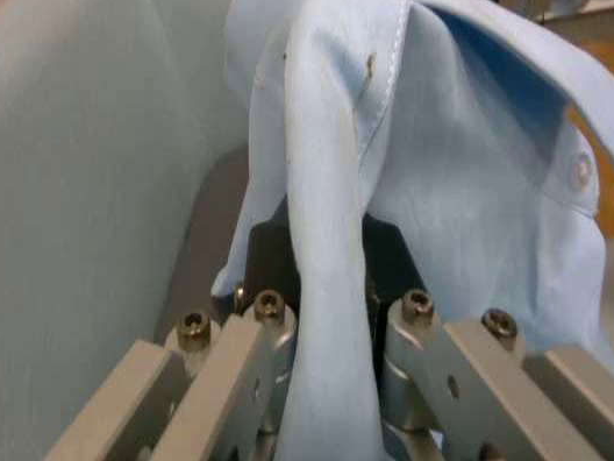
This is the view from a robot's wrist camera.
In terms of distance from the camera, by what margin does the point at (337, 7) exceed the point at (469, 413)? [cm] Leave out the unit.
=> 4.6
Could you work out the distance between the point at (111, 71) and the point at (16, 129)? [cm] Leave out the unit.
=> 18.4
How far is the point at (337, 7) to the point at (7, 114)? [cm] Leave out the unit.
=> 47.4
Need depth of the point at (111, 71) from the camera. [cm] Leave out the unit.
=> 57.9
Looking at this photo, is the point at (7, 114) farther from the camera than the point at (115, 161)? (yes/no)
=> no
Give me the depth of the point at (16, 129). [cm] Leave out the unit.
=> 42.9
